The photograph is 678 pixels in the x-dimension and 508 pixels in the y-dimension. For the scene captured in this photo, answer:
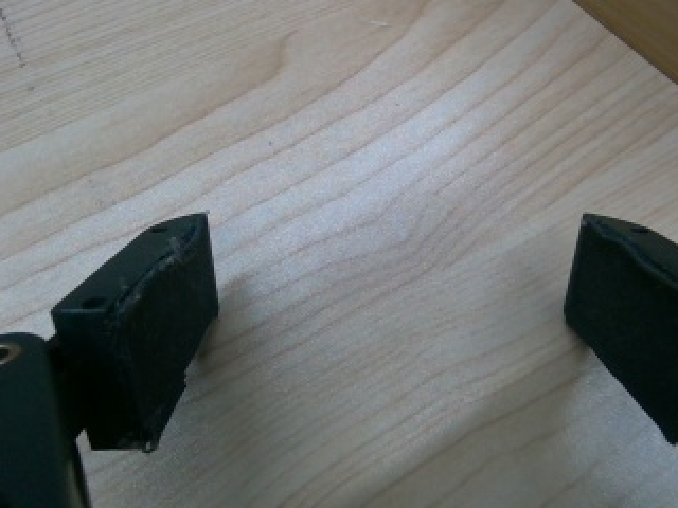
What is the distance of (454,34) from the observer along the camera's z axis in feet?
0.438

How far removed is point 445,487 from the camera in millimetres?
85

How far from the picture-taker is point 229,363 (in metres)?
0.096

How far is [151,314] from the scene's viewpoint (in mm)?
70

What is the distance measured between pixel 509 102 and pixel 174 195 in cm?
9.1

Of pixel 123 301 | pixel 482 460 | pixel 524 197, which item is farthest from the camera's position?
pixel 524 197

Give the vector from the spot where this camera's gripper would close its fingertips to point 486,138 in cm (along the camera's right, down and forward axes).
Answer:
(2.3, -3.2, 0.7)

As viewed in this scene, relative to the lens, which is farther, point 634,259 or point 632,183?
point 632,183

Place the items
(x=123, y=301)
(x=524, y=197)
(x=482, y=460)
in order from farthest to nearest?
(x=524, y=197), (x=482, y=460), (x=123, y=301)

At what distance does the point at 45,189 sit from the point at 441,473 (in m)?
0.112

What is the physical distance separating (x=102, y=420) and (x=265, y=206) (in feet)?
0.195

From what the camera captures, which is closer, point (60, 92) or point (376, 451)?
point (376, 451)

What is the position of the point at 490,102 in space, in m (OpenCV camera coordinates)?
(0.041, -0.041, 0.122)

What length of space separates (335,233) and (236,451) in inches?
1.99

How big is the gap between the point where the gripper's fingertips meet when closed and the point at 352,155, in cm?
3.0

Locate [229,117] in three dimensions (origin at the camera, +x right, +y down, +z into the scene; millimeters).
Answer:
(-29, -36, 124)

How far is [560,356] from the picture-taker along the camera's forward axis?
94 millimetres

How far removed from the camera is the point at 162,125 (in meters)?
0.123

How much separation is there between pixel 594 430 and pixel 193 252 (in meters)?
0.084

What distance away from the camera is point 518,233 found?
106 millimetres

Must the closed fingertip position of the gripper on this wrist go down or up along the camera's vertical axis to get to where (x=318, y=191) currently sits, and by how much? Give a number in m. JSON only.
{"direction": "up", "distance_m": 0.017}

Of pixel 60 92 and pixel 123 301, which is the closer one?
pixel 123 301

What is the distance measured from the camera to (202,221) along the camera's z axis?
88 millimetres

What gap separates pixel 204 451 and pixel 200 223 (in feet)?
0.144

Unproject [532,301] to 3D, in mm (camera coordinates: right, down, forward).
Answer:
(43, 10, 99)

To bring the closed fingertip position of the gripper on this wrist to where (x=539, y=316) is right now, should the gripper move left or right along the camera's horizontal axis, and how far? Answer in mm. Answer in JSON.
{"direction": "right", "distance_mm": 28}

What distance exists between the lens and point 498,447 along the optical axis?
0.287ft
